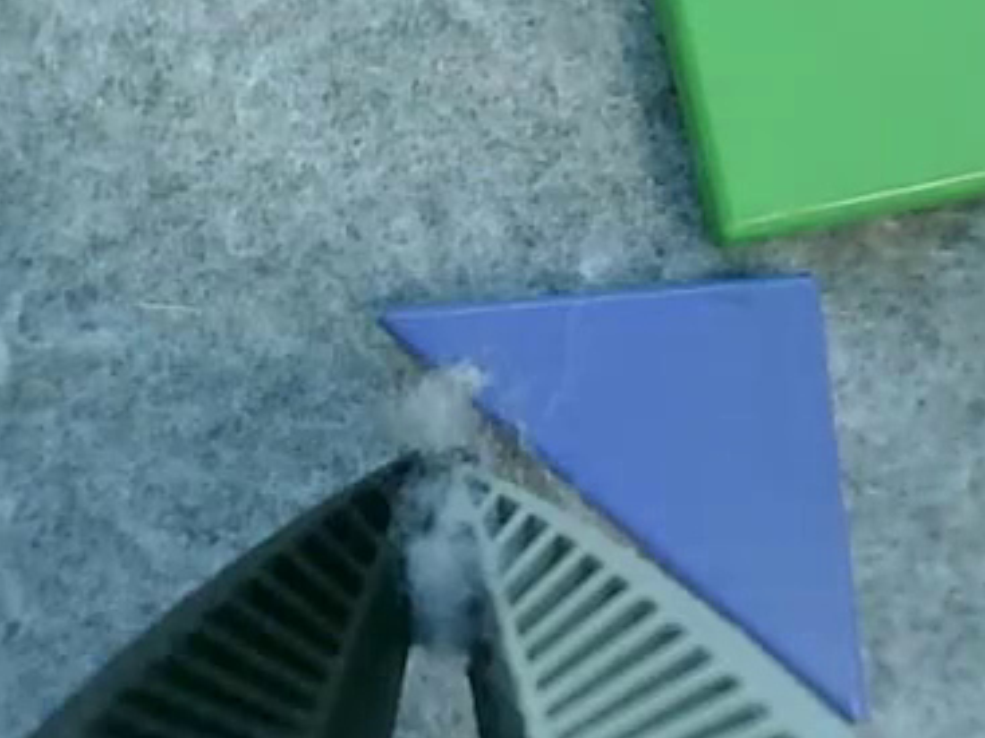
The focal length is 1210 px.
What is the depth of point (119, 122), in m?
0.146
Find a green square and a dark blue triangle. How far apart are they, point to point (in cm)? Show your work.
Green square: at (836, 28), depth ≈ 13.0 cm
Dark blue triangle: at (675, 398), depth ≈ 12.7 cm
Difference in the image plane ≈ 4.3 cm
Depth difference = 13.0 - 12.7 = 0.3 cm
Straight-line distance = sqrt(difference in the image plane^2 + depth difference^2) = sqrt(4.3^2 + 0.3^2) = 4.3 cm
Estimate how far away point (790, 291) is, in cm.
12.8
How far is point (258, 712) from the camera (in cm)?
9.0
